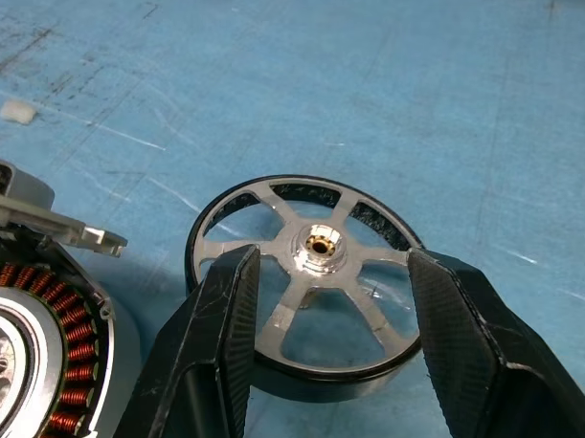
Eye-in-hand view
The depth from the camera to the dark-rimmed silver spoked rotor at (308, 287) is 136 millimeters.
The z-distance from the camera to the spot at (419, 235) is 163 millimeters.
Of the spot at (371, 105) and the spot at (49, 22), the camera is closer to the spot at (371, 105).
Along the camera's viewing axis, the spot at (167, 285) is 148 millimeters out.
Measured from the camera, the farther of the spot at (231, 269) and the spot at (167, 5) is the spot at (167, 5).
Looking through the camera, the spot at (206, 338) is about 65 millimeters away.
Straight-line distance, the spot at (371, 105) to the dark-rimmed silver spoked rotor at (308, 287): 118 millimeters.
